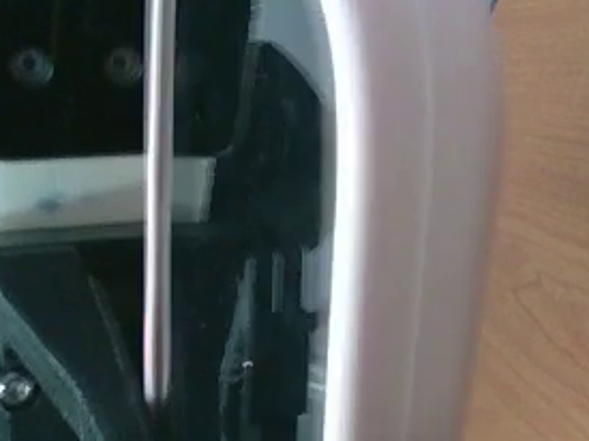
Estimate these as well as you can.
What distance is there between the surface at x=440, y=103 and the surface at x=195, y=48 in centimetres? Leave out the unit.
12.2
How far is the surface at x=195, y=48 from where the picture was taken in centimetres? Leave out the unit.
17.6
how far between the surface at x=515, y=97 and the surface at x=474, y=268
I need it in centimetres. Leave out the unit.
49.2
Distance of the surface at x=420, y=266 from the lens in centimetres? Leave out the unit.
6.2
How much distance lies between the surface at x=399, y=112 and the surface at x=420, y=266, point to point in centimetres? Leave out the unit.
1.1
